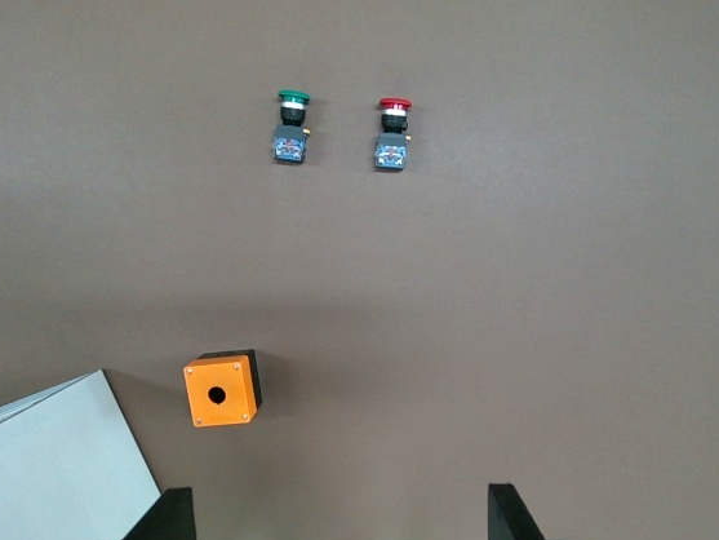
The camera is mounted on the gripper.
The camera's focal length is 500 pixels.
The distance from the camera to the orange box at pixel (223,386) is 60.3 centimetres.
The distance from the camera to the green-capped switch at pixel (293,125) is 58.9 centimetres.
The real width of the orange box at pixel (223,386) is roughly 8.3 centimetres.
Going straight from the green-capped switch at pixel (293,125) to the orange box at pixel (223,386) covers 32.3 centimetres.
